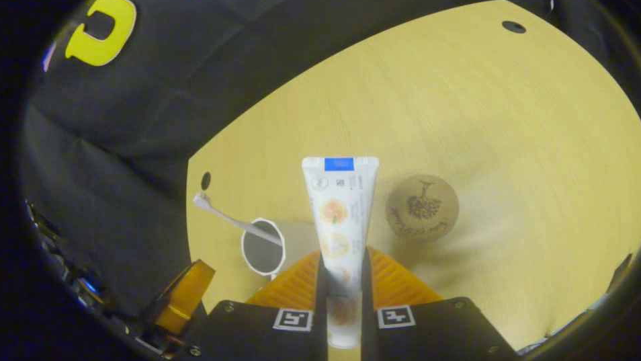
**How far away from the viewer does the spot at pixel (433, 25) sit?**
294 mm.

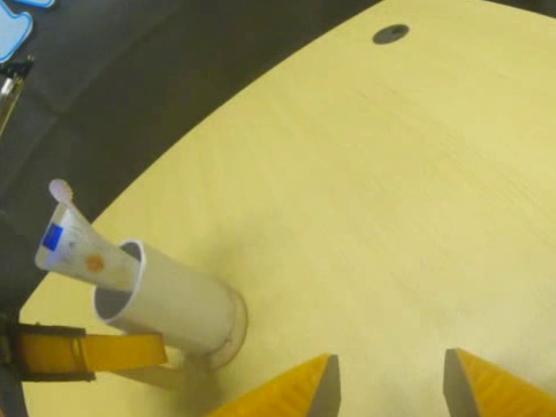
**How far away from the viewer does the pale round coaster at pixel (231, 330) sit?**
282 mm.

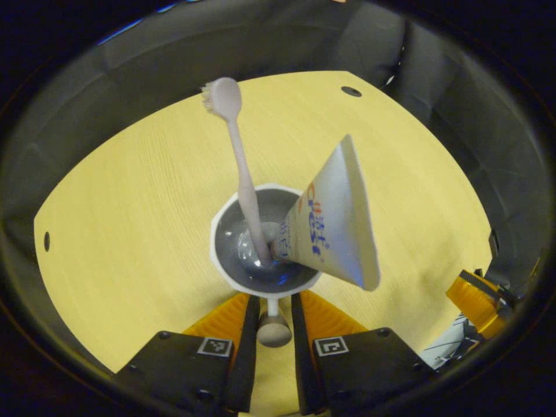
**How far away from the viewer does the wooden desktop at pixel (130, 220) sit?**
220 mm.

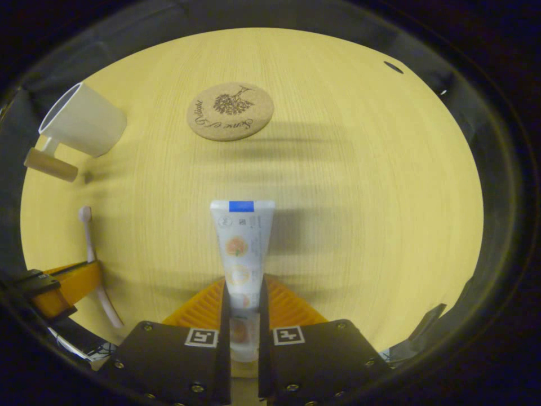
**How far away from the viewer does the spot at pixel (201, 224) sit?**
145 mm.

